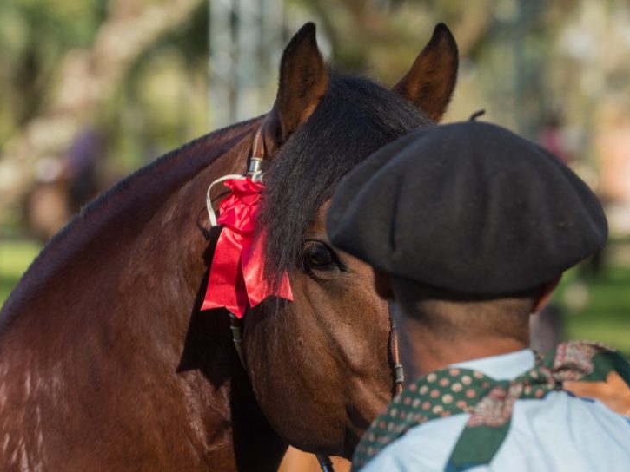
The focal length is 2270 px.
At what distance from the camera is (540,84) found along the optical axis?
110 ft

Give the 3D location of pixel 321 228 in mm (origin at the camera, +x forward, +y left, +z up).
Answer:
(4793, -15, 16)

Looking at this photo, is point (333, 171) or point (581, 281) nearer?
point (333, 171)

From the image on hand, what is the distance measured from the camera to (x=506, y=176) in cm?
317

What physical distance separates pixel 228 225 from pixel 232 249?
54 mm

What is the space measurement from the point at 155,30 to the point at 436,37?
16063mm

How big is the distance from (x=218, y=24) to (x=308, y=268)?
30.0 metres

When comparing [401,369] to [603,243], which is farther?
[401,369]

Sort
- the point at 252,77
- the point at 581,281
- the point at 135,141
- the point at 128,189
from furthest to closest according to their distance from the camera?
the point at 135,141 → the point at 581,281 → the point at 252,77 → the point at 128,189

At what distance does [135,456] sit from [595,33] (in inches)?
2767

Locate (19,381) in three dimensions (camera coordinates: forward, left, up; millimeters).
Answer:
(5422, 705, -348)

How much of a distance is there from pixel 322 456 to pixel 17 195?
15848 mm

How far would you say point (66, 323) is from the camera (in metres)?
5.46

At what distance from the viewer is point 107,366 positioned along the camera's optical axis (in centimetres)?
527

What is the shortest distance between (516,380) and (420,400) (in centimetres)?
14

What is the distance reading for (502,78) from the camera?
1695 inches

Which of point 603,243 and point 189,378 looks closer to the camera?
point 603,243

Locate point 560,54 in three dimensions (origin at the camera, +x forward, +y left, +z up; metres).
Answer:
(74.17, -7.99, 5.94)

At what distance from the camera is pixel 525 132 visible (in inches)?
1176

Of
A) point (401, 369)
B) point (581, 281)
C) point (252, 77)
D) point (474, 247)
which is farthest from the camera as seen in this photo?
point (581, 281)

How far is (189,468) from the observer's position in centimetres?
518

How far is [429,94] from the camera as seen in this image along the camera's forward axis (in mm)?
5689

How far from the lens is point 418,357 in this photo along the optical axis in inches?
133
